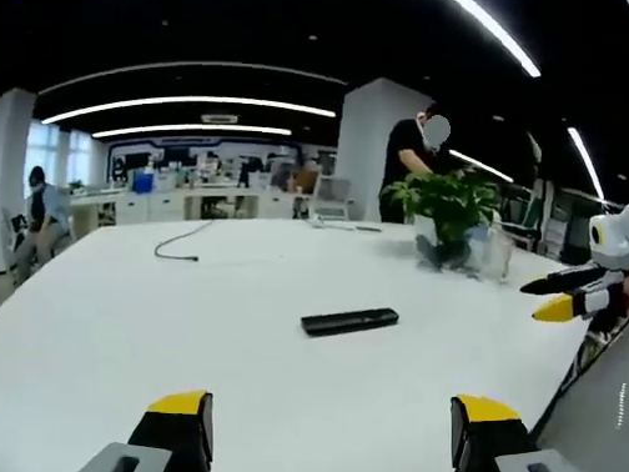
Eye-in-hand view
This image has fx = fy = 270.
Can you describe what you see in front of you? I see a large white table in an office with a slim black object, a cable and a leafy green plant on it, and people and desks in the background.
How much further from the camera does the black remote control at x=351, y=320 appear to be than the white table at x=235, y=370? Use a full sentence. Compared with the white table at x=235, y=370, the black remote control at x=351, y=320 is farther from the lens by 10.9cm.
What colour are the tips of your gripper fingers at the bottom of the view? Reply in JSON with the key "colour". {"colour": "yellow"}
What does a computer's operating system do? It manages the computer's hardware and lets other programs run on it.
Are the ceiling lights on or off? They are on.
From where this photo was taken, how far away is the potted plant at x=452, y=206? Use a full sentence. In camera coordinates, the potted plant at x=452, y=206 has a depth of 70.2cm.
